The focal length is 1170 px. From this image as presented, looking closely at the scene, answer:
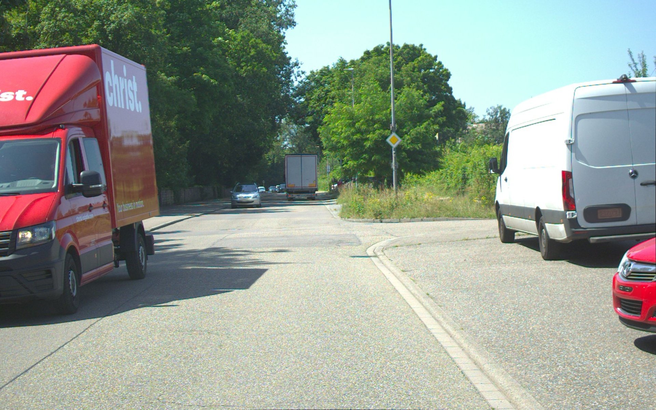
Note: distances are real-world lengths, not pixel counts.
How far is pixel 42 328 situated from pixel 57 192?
1.97m

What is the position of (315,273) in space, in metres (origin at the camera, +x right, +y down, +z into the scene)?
(-0.15, 1.11, 17.98)

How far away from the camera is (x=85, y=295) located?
13.5 metres

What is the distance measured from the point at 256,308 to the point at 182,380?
14.9 feet

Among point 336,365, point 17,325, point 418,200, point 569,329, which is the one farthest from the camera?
point 418,200

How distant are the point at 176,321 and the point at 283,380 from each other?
3689 mm

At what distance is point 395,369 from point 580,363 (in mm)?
1433

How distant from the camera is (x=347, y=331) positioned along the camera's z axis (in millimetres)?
11369

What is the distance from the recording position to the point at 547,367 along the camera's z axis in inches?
355

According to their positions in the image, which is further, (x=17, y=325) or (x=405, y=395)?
(x=17, y=325)

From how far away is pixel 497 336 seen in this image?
418 inches

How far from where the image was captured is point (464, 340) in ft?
35.4

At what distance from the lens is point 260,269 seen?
18.8 m

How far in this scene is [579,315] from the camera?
11.7 m

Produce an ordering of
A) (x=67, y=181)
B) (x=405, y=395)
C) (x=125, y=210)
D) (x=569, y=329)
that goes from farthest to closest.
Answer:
(x=125, y=210) > (x=67, y=181) > (x=569, y=329) > (x=405, y=395)

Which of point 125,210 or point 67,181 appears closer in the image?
point 67,181

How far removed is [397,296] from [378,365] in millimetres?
5217

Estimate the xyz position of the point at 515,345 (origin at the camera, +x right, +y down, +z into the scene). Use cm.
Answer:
(165, 125, 1022)

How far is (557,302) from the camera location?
509 inches

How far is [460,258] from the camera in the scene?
1977 centimetres

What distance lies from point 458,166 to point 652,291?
6073 centimetres

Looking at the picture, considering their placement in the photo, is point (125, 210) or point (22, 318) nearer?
point (22, 318)

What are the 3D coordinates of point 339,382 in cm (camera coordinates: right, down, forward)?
(10, 133, 865)
